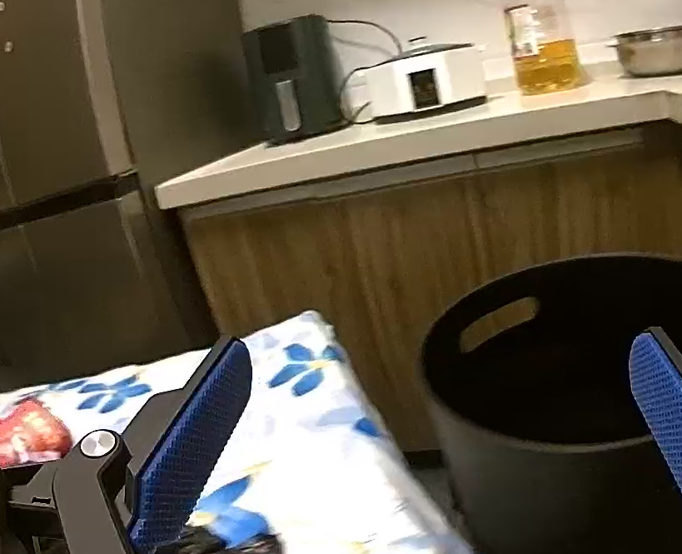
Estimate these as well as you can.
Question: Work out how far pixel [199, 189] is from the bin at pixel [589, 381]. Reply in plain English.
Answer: Looks like 31.0in.

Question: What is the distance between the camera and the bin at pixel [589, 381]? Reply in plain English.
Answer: That's 15.8in.

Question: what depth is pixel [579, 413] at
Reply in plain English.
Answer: Depth: 16.2in.

